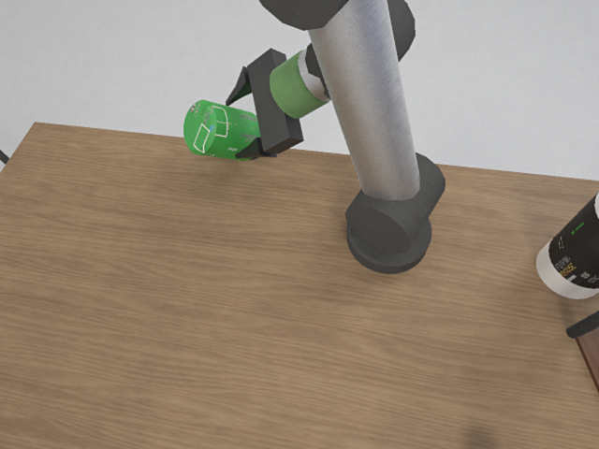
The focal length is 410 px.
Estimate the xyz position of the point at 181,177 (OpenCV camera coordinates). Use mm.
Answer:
(-209, -83, 720)

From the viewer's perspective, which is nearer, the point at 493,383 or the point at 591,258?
the point at 591,258

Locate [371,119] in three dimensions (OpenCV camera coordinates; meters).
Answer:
(0.070, -0.104, 0.401)

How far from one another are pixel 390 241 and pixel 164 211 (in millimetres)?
384

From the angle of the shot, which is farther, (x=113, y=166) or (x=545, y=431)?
(x=113, y=166)

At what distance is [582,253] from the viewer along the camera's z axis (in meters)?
0.49

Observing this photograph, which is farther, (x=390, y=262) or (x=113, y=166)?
(x=113, y=166)

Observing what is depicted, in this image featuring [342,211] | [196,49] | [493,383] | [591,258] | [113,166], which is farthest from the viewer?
[196,49]

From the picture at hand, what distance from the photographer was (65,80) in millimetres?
2138

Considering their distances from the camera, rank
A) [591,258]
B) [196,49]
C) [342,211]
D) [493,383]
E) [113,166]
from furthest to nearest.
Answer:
[196,49] > [113,166] > [342,211] > [493,383] > [591,258]

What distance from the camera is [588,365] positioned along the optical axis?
51.6cm

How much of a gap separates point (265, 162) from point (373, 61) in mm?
386

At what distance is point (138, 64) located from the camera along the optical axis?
7.087 ft

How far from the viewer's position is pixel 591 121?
1.74 meters

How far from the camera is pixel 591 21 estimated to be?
6.741 feet

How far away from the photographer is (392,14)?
0.46 metres

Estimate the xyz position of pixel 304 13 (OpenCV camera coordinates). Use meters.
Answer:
(0.004, -0.165, 0.319)

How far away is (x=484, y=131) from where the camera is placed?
175.9 centimetres

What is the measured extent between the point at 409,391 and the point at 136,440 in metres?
0.35

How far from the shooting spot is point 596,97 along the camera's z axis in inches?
71.02

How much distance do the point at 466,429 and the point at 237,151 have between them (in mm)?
495

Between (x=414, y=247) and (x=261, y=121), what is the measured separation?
283 millimetres

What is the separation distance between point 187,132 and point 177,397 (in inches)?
15.03
